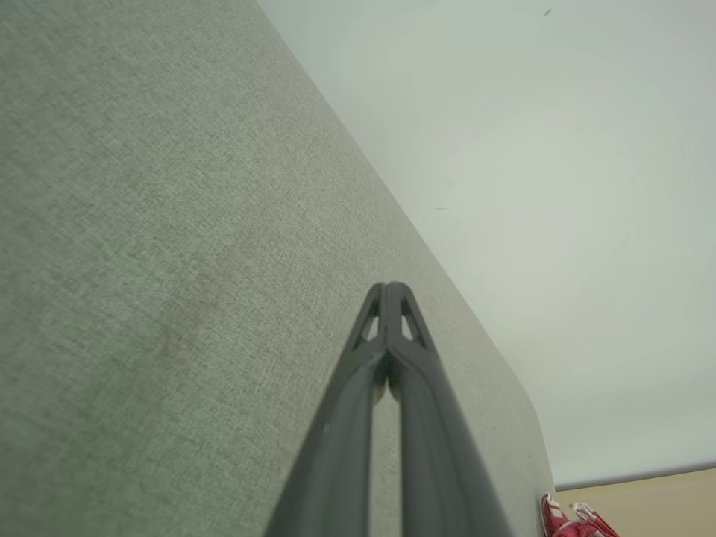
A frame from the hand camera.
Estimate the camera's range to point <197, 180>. 17.5 centimetres
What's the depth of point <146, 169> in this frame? 15.5 centimetres
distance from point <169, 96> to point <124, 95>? 2.4 centimetres
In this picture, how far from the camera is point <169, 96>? 17.9 centimetres
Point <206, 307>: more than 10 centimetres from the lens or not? yes
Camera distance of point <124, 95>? 15.9 centimetres
